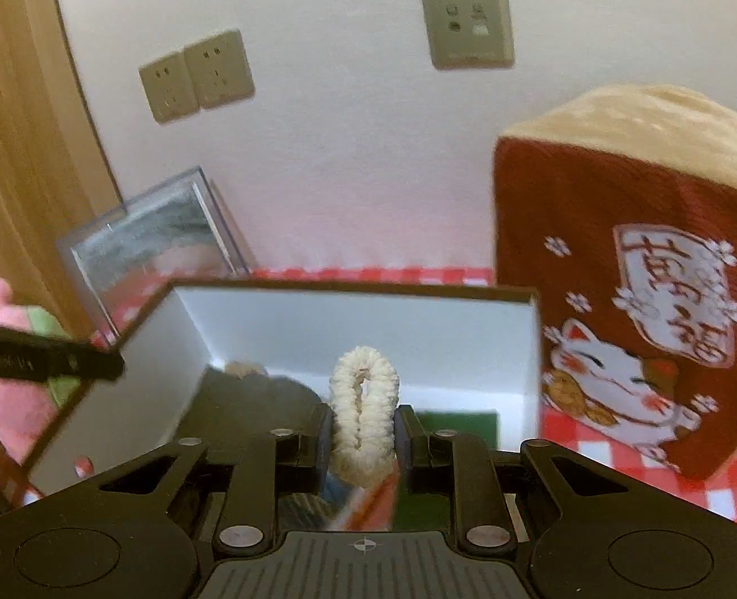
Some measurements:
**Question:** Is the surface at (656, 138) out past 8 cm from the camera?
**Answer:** yes

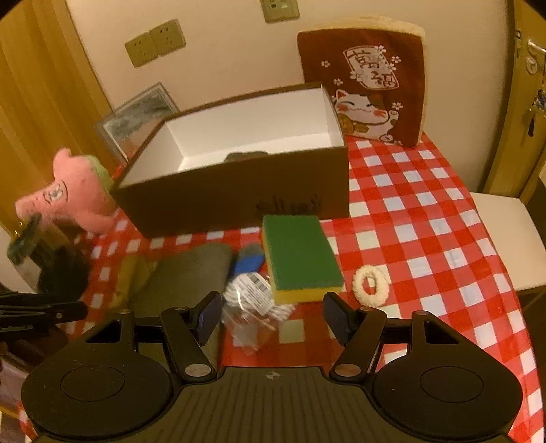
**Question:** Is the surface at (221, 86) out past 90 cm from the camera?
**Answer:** no

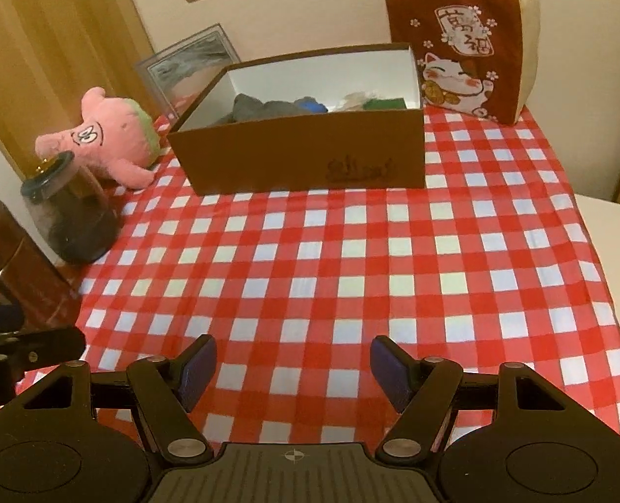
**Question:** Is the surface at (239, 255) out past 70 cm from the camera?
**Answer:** no

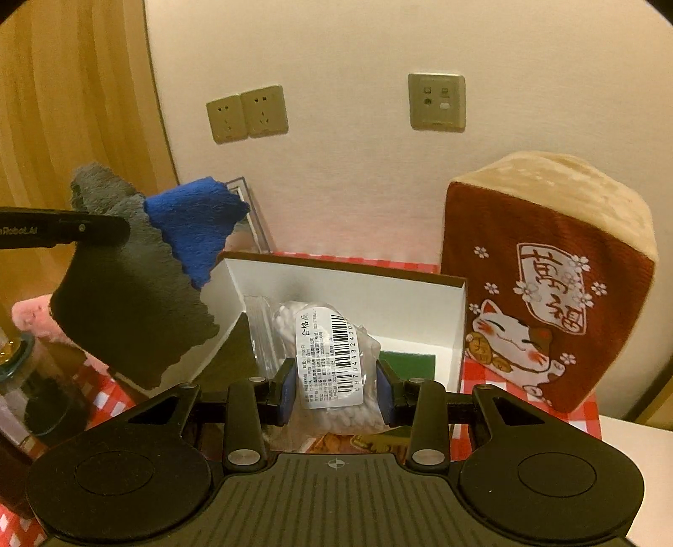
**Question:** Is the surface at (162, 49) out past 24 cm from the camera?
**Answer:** yes

